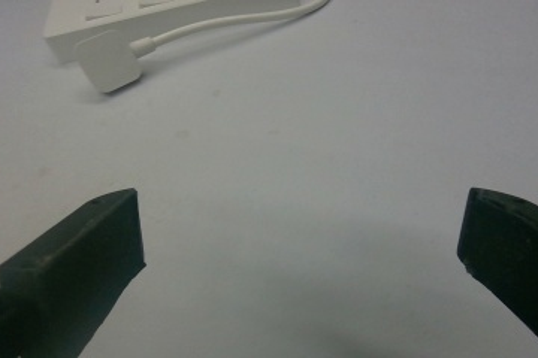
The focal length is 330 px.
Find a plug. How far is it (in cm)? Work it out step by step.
Pixel: (106, 54)
Edges: (84, 72), (149, 42)
Size in pixels = √((149 - 84)² + (72 - 42)²) = 72 px
True size ≈ 5.1 cm
Distance from the camera = focal length × true size / size in pixels = 330 × 5.1 / 72 = 23.4 cm
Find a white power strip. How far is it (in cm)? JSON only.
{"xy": [81, 18], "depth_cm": 26.7}
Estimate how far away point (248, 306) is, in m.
0.141
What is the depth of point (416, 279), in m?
0.141
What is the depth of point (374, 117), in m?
0.204
